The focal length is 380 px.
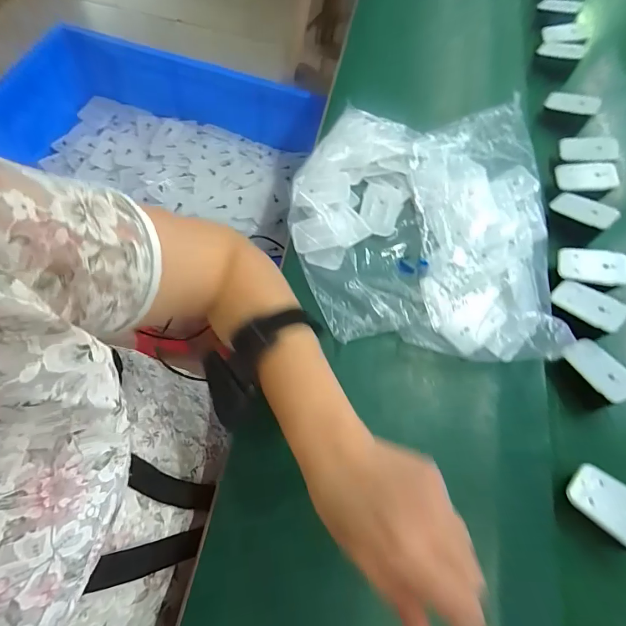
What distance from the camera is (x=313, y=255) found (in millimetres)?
429

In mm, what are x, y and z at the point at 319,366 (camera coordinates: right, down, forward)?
(5, 40, 281)

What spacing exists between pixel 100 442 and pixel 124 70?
2.600 ft

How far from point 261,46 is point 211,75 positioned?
3.618 feet

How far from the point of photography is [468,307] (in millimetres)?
403

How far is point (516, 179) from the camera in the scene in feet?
1.514

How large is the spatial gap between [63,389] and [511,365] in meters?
0.383

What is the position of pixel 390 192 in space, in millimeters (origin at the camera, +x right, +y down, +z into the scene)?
(95, -148, 466)

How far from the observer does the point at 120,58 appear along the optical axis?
2.339 ft

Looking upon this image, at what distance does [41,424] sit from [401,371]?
302mm

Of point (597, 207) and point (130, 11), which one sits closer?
point (597, 207)

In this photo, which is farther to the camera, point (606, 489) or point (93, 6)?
point (93, 6)

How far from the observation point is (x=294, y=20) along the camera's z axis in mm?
1488

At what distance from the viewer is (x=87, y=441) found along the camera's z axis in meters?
0.206

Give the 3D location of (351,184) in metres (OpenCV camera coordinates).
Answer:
(0.047, -0.156, 0.459)

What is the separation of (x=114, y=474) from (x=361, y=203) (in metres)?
0.375

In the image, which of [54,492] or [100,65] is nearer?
[54,492]

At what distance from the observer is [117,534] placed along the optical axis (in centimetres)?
30.0

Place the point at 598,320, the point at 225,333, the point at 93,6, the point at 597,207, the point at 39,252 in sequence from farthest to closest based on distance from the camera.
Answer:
the point at 93,6, the point at 597,207, the point at 598,320, the point at 225,333, the point at 39,252

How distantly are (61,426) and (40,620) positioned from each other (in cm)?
10.2

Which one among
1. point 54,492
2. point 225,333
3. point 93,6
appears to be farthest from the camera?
point 93,6

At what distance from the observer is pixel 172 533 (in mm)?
339

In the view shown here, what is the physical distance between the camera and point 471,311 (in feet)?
1.313
